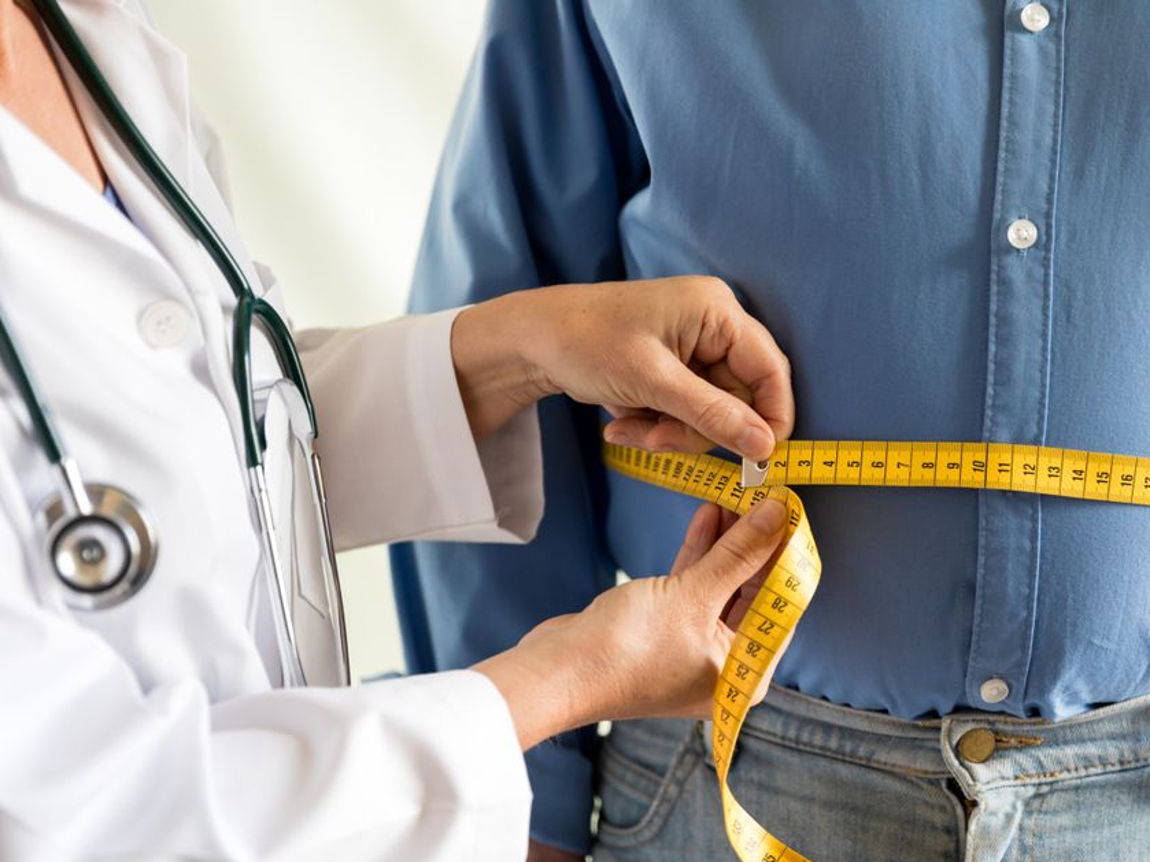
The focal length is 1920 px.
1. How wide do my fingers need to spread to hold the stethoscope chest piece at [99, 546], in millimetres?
Around 44mm across.
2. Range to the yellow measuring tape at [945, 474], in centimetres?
I'd estimate 78cm.
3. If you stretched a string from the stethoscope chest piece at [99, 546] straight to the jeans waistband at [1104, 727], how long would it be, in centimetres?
Straight line: 41cm.
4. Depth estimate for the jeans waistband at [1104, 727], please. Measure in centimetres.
Somewhere near 81cm.
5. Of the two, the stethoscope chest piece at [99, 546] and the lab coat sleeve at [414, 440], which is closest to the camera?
The stethoscope chest piece.
